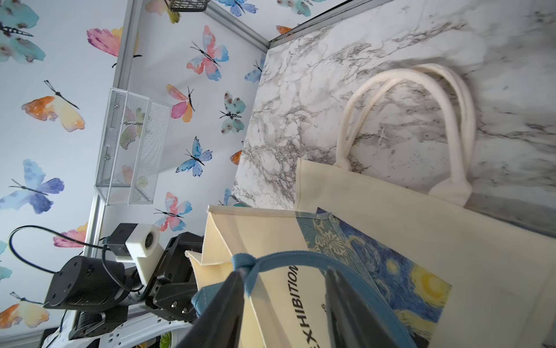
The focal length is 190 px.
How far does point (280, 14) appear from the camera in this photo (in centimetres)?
56.8

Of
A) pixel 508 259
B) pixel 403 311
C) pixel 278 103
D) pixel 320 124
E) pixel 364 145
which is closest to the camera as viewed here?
pixel 508 259

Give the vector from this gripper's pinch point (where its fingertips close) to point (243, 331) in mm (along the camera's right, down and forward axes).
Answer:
(-41, 115, 123)

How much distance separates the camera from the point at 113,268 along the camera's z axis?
29.1 centimetres

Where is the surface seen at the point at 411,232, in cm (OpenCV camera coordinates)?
(18.8, 7.9, 27.6)

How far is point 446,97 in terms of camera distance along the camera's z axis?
254 mm

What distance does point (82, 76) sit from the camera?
524 millimetres

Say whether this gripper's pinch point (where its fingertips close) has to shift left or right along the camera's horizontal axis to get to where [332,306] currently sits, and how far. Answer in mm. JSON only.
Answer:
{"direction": "right", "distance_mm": 22}

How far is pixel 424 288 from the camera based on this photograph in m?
0.257

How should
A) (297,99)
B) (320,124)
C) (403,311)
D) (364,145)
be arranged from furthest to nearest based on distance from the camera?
(297,99)
(320,124)
(364,145)
(403,311)

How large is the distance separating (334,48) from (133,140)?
0.603 metres

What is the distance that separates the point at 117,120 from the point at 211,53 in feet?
1.163

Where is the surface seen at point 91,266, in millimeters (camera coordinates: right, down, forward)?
(-268, 124, 277)

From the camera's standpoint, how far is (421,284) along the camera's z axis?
0.260 meters

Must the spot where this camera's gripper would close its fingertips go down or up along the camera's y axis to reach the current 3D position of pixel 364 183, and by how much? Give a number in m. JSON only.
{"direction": "up", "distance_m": 0.034}

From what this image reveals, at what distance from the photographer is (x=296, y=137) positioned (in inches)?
20.05

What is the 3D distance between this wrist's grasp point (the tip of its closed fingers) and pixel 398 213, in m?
0.266

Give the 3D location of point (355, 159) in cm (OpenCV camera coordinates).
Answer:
(14.4, -2.5, 36.9)

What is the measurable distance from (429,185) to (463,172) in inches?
1.67

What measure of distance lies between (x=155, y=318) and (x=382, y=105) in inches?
26.53

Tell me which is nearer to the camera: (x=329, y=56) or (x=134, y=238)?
(x=134, y=238)

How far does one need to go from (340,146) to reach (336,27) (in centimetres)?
28.6

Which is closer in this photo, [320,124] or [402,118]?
[402,118]

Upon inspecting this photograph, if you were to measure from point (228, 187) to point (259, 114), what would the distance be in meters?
0.331

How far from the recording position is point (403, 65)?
32.3cm

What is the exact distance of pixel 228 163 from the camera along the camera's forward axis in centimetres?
81.2
